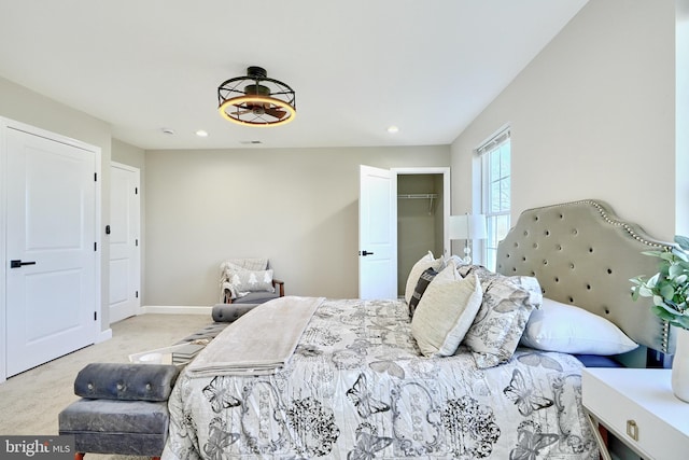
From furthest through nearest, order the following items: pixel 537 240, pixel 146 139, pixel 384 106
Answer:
1. pixel 146 139
2. pixel 384 106
3. pixel 537 240

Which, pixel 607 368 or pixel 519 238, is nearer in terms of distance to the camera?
pixel 607 368

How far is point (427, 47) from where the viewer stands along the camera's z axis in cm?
213

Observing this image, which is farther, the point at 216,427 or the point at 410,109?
the point at 410,109

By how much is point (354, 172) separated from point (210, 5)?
120 inches

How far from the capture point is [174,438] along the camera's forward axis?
1397 millimetres

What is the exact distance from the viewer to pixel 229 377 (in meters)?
1.43

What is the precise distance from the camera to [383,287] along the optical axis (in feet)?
14.0

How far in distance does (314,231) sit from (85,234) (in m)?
2.69

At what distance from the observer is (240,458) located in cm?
137

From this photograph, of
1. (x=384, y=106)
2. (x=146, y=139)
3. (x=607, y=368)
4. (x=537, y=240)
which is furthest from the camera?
(x=146, y=139)

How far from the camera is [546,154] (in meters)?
2.13

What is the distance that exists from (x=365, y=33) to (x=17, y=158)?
3.17 m

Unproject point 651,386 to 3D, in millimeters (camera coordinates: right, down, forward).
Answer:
(1099, 558, 1110)

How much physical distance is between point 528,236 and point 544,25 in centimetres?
133

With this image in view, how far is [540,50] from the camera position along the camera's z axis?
2152mm

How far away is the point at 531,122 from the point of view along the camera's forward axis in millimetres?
2316

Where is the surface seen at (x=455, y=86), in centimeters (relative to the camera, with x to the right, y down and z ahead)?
(98, -126, 272)

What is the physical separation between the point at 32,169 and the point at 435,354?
12.4 ft

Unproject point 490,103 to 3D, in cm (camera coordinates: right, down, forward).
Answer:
(144, -124, 306)

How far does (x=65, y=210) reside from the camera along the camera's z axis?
315 centimetres

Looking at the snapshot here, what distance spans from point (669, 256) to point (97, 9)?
2.91m
